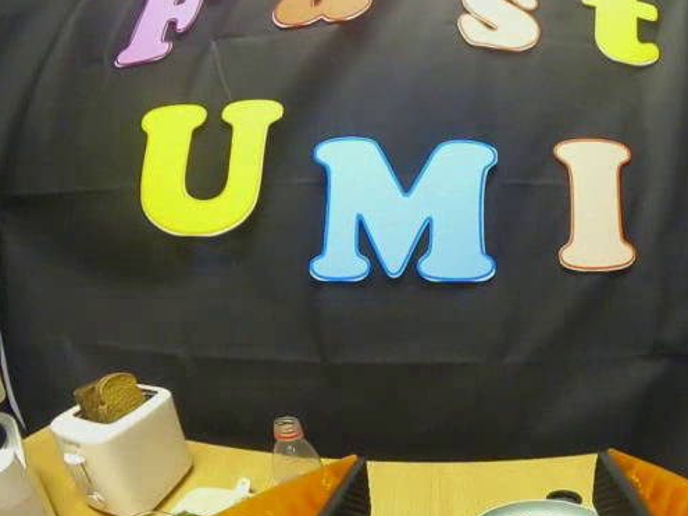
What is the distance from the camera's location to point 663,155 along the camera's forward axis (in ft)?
2.431

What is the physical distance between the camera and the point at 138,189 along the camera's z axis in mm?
910

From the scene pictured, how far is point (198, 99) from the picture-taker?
2.966ft

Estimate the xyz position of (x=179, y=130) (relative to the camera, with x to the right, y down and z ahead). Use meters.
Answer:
(-0.379, -0.310, 0.902)

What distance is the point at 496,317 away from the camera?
778 mm

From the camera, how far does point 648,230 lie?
736 mm

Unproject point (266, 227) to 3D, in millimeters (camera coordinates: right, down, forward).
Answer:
(-155, -67, 867)

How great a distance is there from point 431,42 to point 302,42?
284mm

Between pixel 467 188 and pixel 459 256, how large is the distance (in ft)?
0.487

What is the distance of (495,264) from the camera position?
78.9 cm

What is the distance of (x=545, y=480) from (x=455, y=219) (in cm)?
54.3

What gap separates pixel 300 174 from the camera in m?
0.864

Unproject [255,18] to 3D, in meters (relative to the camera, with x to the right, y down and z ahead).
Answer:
(-0.256, -0.622, 0.898)

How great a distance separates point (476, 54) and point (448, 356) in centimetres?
70.8

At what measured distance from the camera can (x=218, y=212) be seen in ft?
2.893

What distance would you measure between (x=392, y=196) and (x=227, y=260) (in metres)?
0.355

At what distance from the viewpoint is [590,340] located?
2.424 feet

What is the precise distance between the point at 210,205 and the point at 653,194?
2.986 feet
